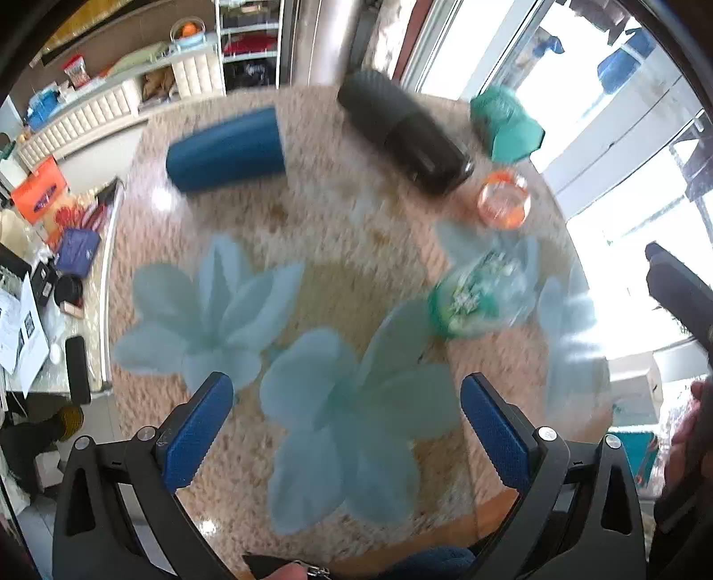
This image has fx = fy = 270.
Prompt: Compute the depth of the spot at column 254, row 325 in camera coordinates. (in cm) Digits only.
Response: 22.3

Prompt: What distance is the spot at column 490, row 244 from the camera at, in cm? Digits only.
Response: 29.7

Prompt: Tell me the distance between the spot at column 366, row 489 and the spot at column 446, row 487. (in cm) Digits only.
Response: 8.3

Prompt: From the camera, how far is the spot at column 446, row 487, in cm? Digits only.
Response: 20.8

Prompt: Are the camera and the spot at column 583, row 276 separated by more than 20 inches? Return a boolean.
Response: false

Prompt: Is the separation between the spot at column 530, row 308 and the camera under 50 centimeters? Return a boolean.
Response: true

